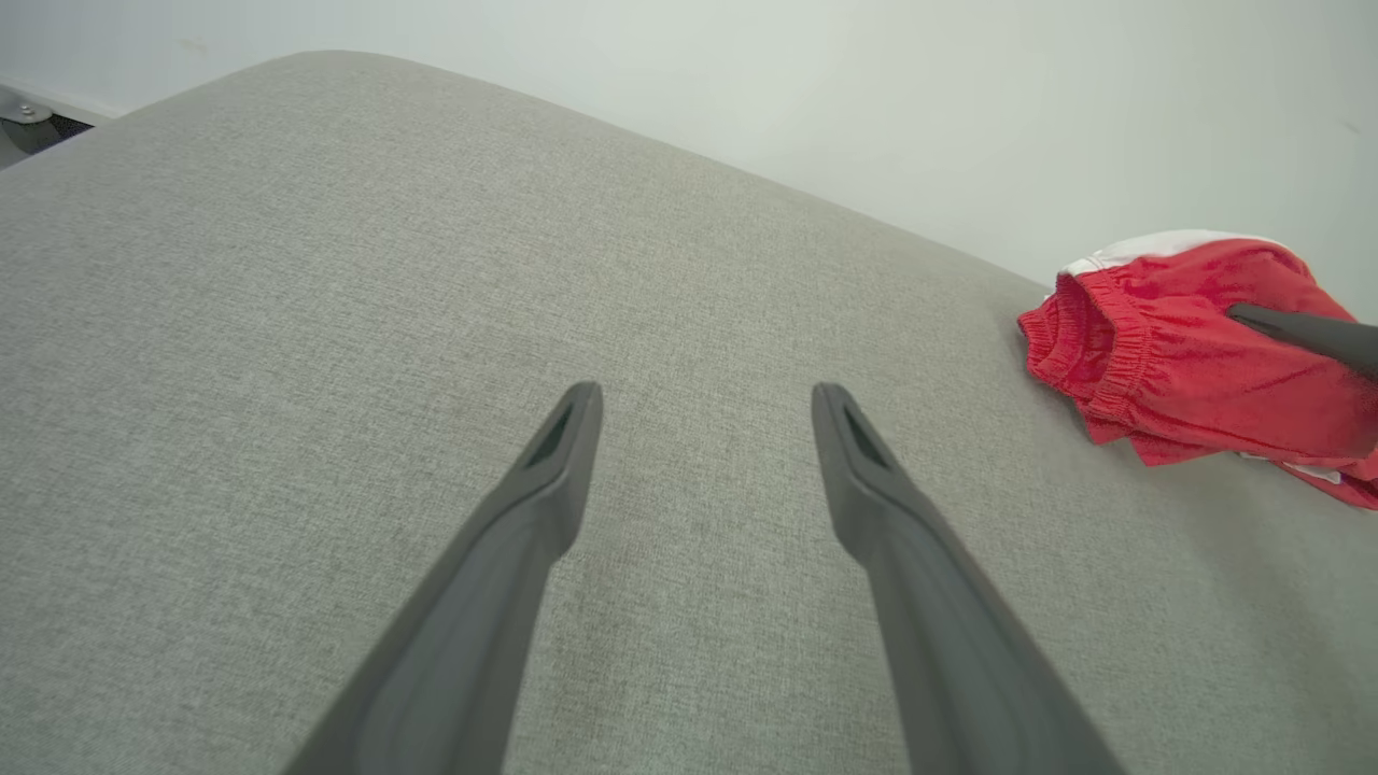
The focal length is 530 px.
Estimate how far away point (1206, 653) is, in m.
0.243
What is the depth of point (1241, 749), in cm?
22.0
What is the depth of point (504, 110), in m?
0.382
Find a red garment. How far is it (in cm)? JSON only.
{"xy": [1179, 380], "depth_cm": 26.8}
